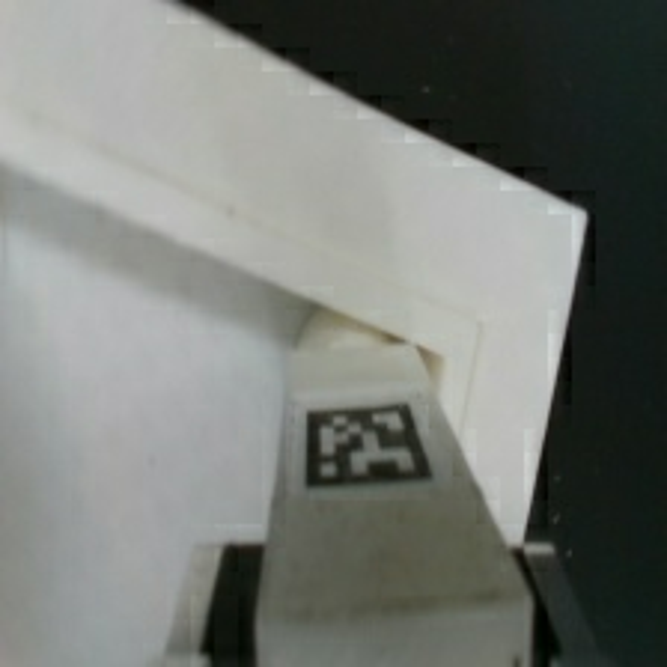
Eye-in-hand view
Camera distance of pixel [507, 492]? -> Depth: 12.0 centimetres.
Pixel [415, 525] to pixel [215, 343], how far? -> Somewhere around 8.9 centimetres.
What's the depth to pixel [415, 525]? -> Approximately 6.6 centimetres.
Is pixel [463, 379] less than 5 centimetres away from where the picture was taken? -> No
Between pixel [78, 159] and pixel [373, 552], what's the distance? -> Somewhere around 8.6 centimetres.
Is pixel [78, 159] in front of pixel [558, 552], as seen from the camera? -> Yes
